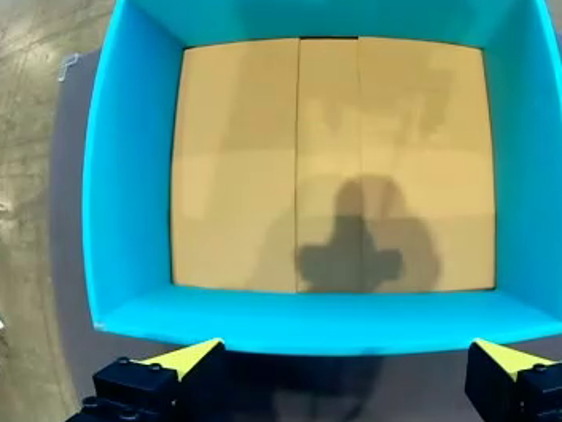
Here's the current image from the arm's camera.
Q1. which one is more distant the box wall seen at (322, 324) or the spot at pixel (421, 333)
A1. the box wall seen at (322, 324)

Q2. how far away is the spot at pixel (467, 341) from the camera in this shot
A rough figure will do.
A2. 18 cm

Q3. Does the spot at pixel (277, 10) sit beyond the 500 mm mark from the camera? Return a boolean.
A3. false

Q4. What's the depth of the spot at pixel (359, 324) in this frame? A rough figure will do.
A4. 24 cm

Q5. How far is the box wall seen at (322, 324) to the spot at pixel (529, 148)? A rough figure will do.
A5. 23 cm

